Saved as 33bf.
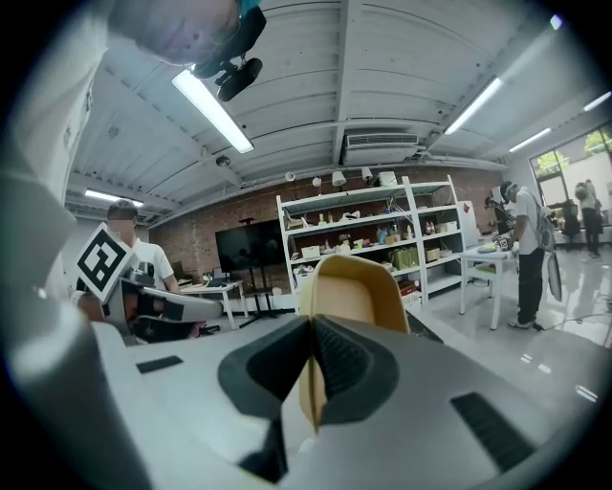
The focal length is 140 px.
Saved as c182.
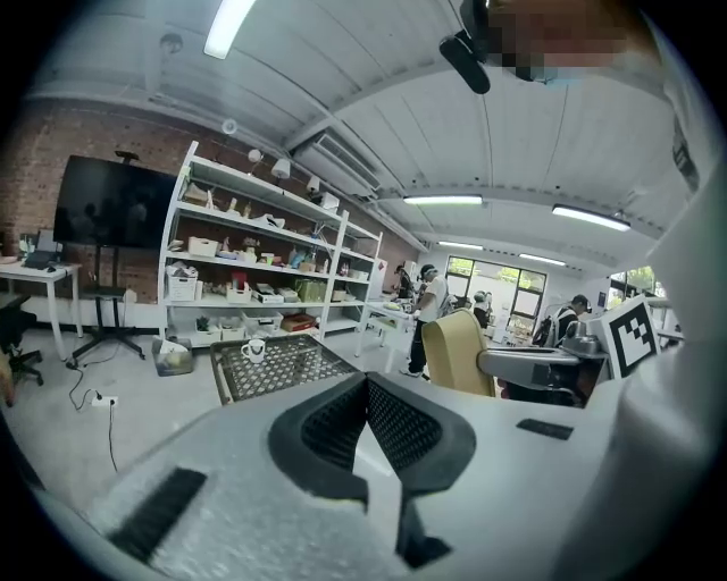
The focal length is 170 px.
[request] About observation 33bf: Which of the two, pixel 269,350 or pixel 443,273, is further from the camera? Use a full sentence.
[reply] In terms of distance to the camera, between pixel 269,350 and pixel 443,273 the larger belongs to pixel 443,273.
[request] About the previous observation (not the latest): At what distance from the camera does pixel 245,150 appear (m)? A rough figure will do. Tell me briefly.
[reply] The distance from the camera to pixel 245,150 is 1.6m.
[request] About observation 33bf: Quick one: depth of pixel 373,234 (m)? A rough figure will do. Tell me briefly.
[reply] From the lens, pixel 373,234 is about 2.5m away.
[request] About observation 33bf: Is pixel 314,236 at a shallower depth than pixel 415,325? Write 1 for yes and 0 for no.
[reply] 0
